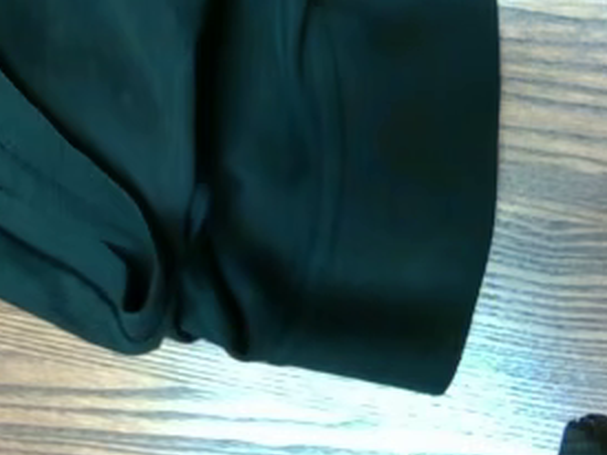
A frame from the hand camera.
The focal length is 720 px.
**Camera-wise, point [226, 358] or point [583, 268], which is closer?
a: point [226, 358]
b: point [583, 268]**
b

**From the viewpoint of this shot, is point [570, 374] under 60 cm away?
a: No
b: Yes**
b

**I'm wondering how far point [570, 374] is from point [226, 358].
a: 20.1 cm
b: 12.9 cm**
b

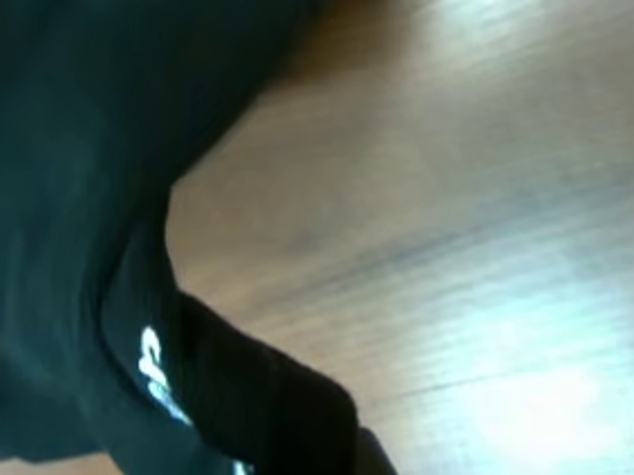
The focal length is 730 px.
**From the viewpoint of this shot, is point [610, 469] under 20 cm away?
a: No
b: Yes**
a

**I'm wondering how far point [343, 45] is from point [498, 205].
a: 7.6 cm
b: 14.8 cm
c: 3.9 cm**
a

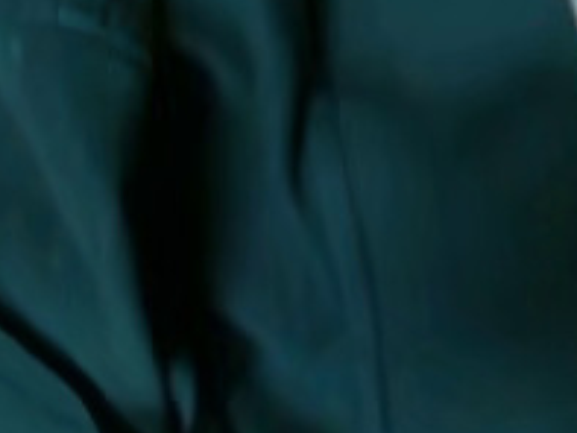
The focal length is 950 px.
**From the viewpoint of this shot, is point [21, 428] under 40 cm away?
a: Yes
b: No**
a

**I'm wondering how far point [21, 428] is from point [250, 30].
a: 10.7 cm
b: 7.2 cm**
a

